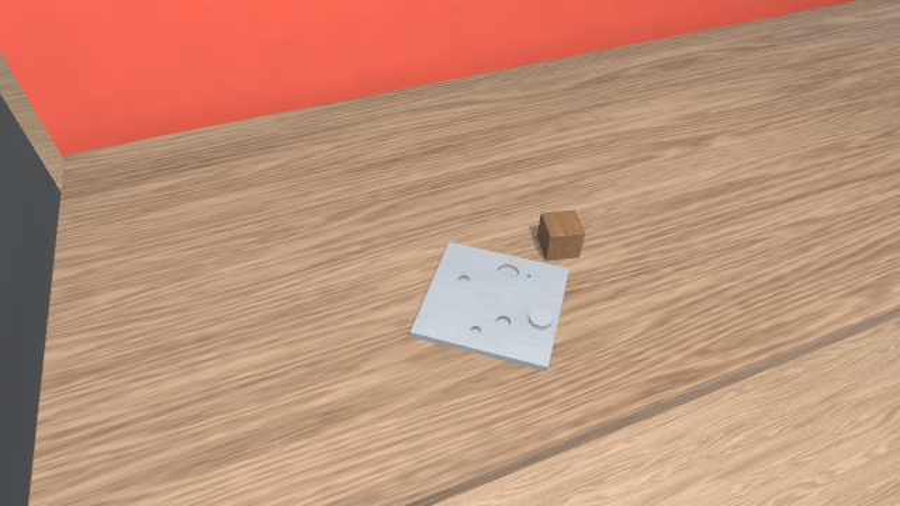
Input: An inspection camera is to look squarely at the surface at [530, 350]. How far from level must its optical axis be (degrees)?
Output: 90
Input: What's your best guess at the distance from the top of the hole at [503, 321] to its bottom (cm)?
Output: 0.6
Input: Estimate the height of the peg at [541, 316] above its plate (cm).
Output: 0.7
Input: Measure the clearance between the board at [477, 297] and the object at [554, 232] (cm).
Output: 1.1
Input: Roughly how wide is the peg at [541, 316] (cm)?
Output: 2.6
